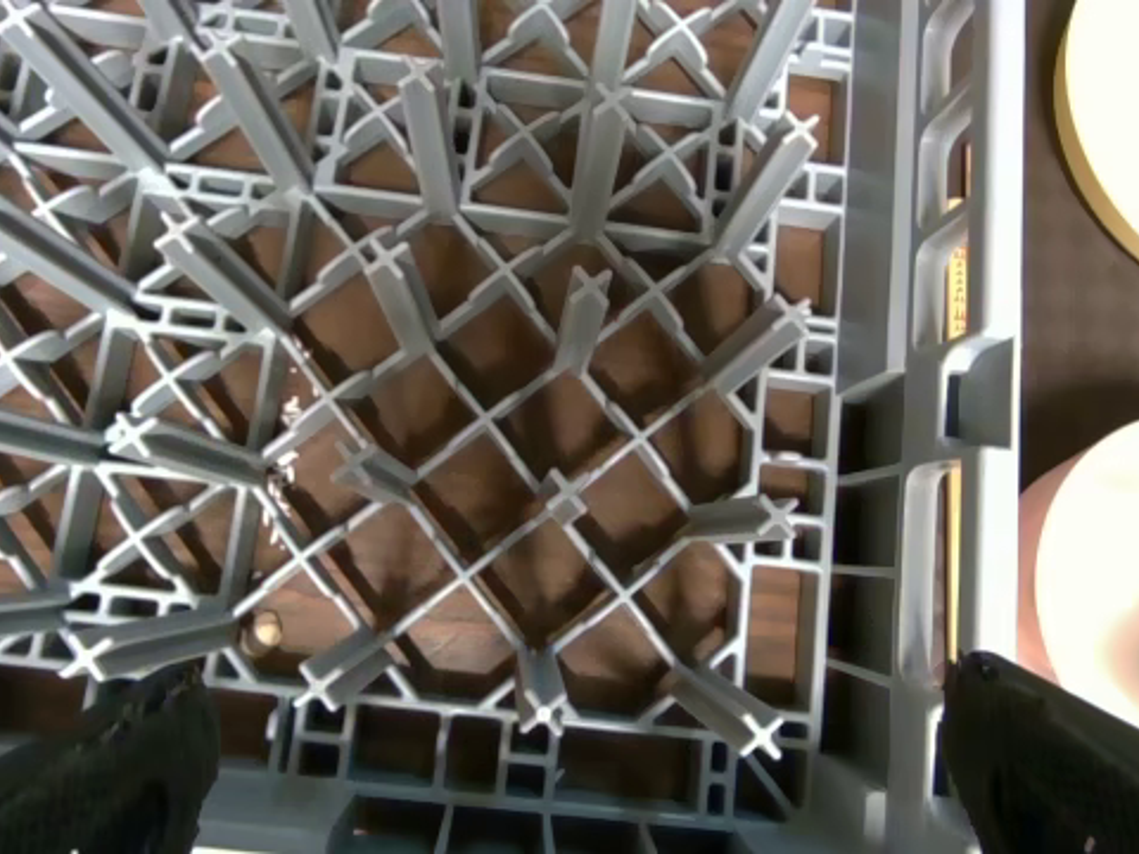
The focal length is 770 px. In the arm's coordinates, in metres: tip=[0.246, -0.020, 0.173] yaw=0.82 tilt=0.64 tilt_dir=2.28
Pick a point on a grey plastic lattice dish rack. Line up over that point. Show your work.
Grey plastic lattice dish rack: at (17, 119)
Where the gripper would land: (522, 616)
Error right in the image ~ -0.186 m
Error up in the image ~ 0.173 m
Image right, in the arm's axes = (cos(yaw), sin(yaw)) = (cos(0.82), sin(0.82)) = (0.682, 0.731)
Image up, in the arm's axes = (-sin(yaw), cos(yaw)) = (-0.731, 0.682)
Move = error right * image right + error up * image up = -0.186 * (0.682, 0.731) + 0.173 * (-0.731, 0.682) = (-0.253, -0.018) m
New position = tip + move = (0.246, -0.020) + (-0.253, -0.018) = (-0.007, -0.038) m
Distance to move = sqrt((-0.253)**2 + (-0.018)**2) = 0.254 m
Lined up before moving (within 0.02 m)? 0.254 >= 0.02, so no
